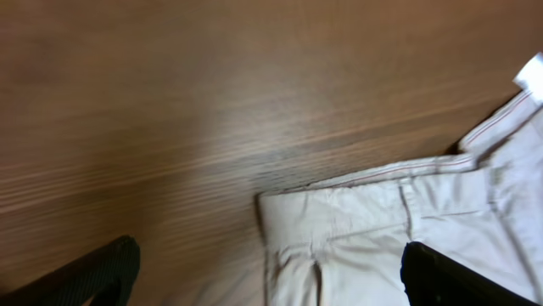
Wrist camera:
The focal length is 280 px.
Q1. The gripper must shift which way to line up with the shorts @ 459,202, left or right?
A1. right

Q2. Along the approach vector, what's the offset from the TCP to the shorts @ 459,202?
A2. 15.1 centimeters

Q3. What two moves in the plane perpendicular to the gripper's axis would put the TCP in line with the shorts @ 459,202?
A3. 18.5 centimeters to the right and 9.0 centimeters down

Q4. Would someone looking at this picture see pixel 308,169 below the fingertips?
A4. no

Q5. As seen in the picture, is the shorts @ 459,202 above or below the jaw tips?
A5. above

